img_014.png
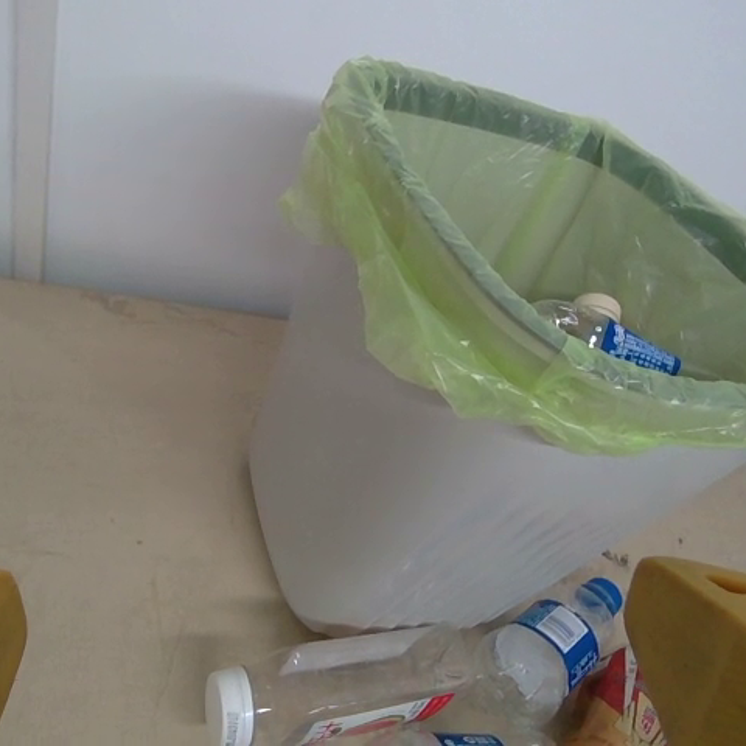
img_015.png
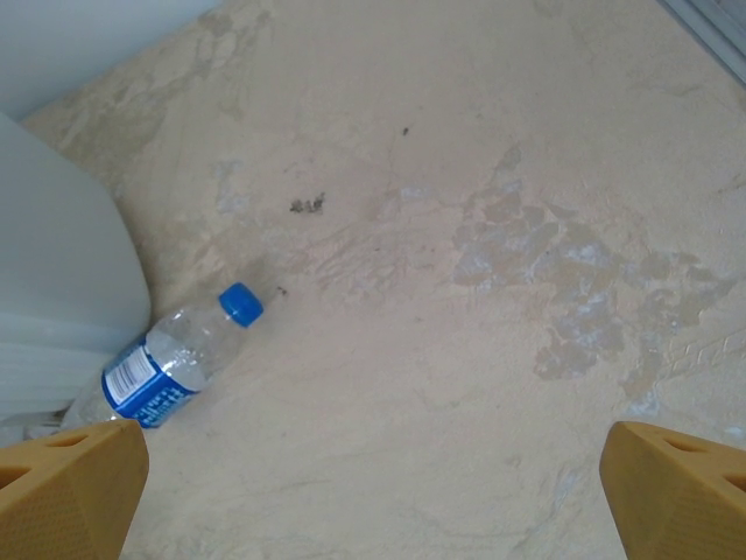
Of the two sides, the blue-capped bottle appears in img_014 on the right.
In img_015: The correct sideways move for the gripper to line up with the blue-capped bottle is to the left.
